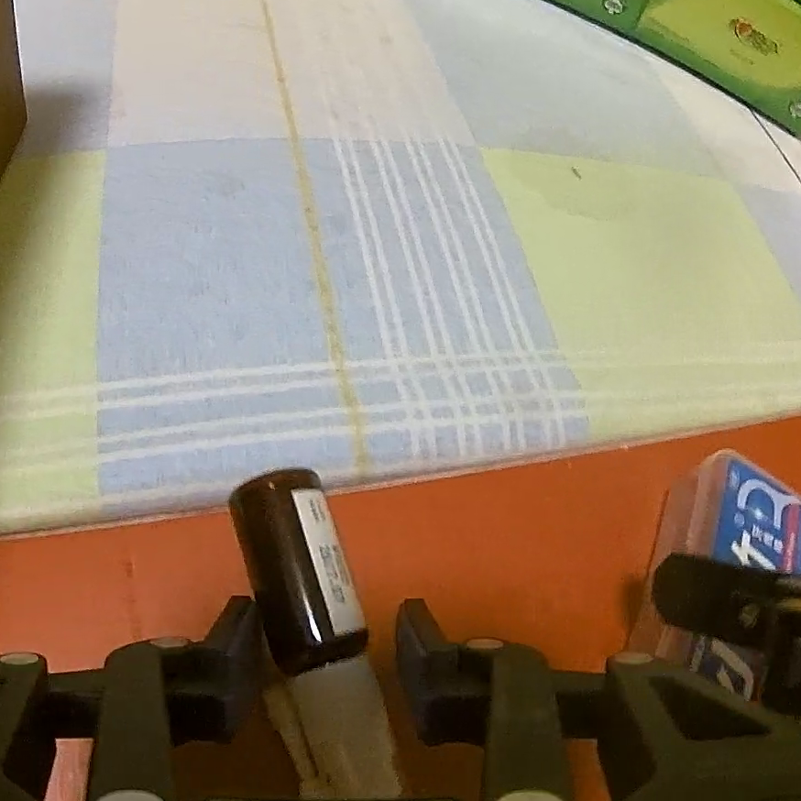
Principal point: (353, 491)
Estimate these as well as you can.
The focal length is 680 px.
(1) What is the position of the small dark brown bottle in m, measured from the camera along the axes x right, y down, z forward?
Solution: (-0.007, 0.028, 0.147)
